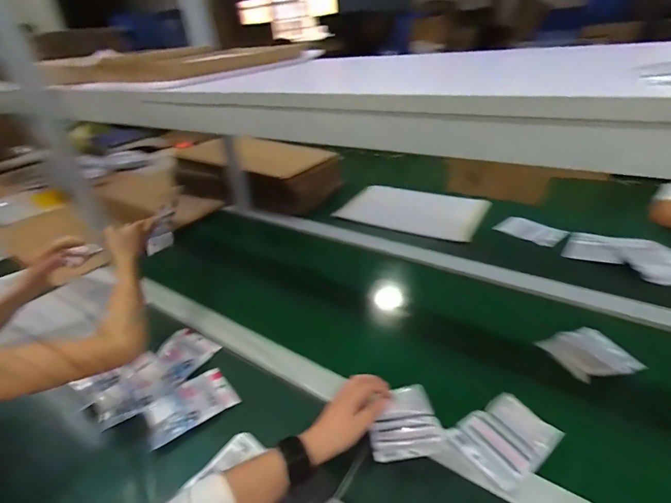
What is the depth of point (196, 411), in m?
0.59
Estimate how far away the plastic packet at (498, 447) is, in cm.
51.3
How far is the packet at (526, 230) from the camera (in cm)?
98.3
